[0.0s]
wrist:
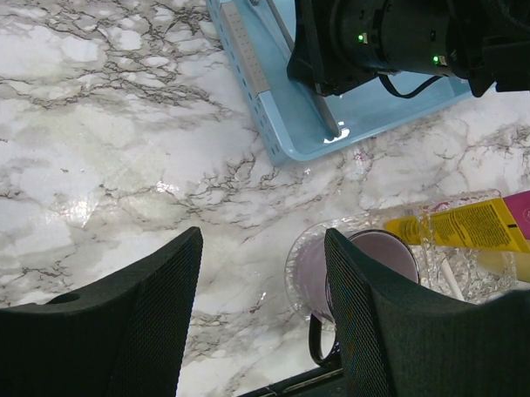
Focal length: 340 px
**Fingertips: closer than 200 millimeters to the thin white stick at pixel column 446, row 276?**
No

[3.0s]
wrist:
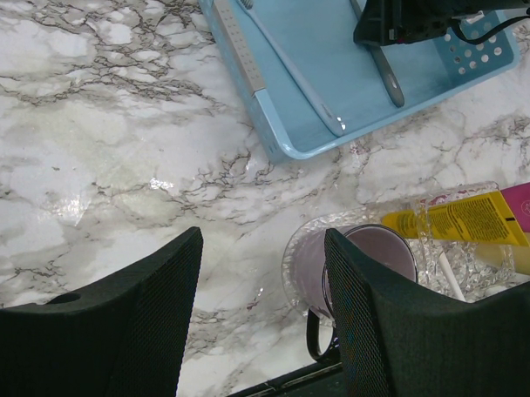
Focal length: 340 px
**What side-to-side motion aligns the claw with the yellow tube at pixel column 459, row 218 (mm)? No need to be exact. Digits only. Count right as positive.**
+154

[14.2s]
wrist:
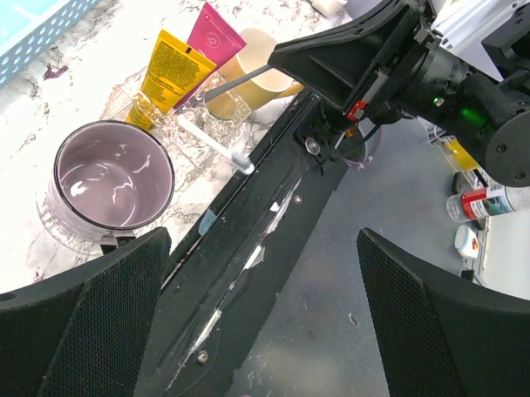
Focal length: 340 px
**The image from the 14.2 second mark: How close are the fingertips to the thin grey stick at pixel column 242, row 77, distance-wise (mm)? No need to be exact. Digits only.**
242

